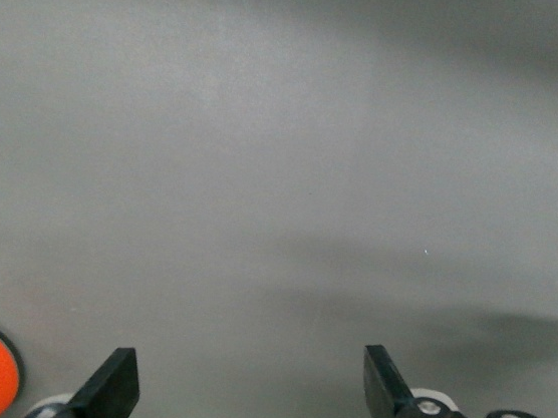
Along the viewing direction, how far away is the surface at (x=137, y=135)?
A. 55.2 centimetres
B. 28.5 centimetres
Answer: A
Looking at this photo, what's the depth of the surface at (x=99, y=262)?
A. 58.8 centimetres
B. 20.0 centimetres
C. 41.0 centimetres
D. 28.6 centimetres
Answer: A
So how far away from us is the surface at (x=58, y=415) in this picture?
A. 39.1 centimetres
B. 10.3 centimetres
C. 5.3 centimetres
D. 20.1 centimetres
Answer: B
